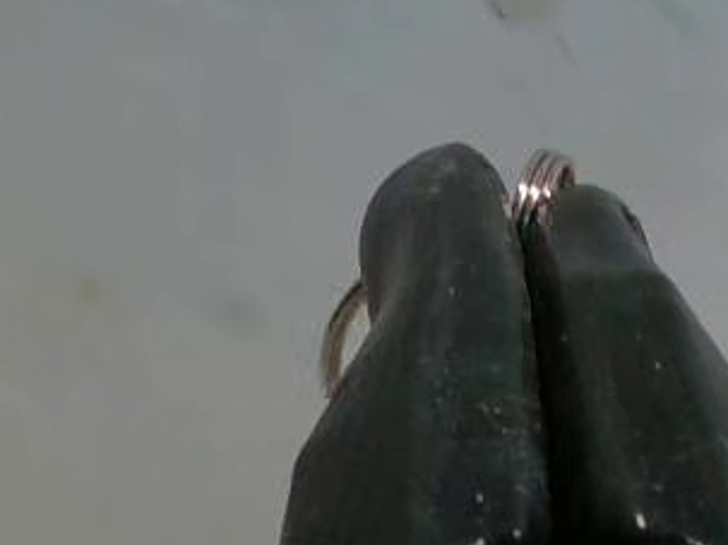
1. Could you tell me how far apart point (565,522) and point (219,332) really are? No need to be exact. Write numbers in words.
Four hundred three millimetres
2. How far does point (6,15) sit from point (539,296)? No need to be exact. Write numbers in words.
Four hundred twenty-two millimetres
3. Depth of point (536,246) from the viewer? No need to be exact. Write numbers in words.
Eighty-two millimetres
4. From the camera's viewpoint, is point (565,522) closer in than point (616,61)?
Yep
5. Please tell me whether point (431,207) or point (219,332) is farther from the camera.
Point (219,332)
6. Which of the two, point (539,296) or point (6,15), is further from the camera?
Point (6,15)
